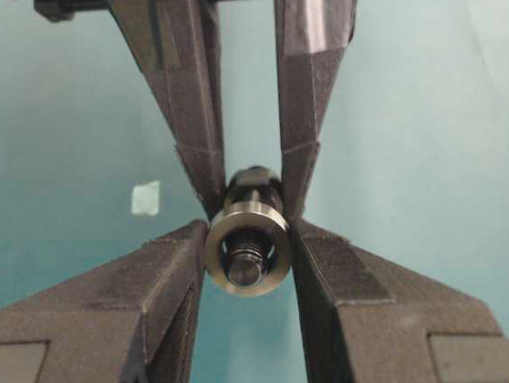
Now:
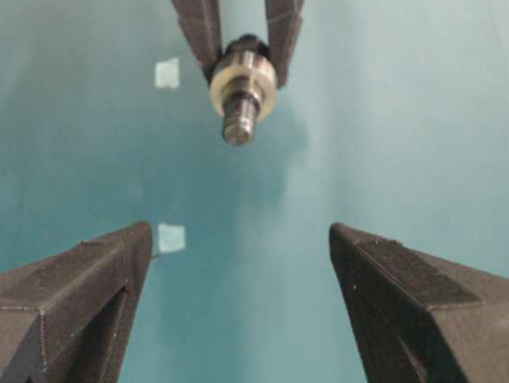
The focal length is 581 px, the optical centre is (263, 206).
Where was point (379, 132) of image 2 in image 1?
[399, 254]
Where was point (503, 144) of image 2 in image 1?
out of view
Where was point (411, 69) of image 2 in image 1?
[435, 177]
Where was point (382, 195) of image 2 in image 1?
hidden
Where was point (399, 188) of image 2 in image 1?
hidden
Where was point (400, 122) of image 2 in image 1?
[424, 243]
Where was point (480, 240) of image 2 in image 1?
out of view
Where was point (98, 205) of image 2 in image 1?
hidden
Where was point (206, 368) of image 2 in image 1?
out of view
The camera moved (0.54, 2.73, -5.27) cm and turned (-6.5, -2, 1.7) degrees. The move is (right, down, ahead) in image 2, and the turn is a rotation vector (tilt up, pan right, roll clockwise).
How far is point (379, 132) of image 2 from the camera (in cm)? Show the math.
In image 1: (399, 254)
Lens distortion: small
Without the rotation = (399, 254) rotated by (6.5, 2, -1.7) degrees = (421, 184)
Parallax in y = 184 - 132 = 52 px
Pixels from centre = 184 - 206 = -22 px
Depth = (focal length * move down - pixels from centre * move ahead) / parallax = (581 * 2.73 - (-22) * (-5.27)) / 52 = (1586.13 - 115.94) / 52 = 1470.19 / 52 = 28.3 cm
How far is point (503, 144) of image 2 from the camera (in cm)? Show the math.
In image 1: out of view, so can't triangulate
Depth by eye ≈ 28.0 cm
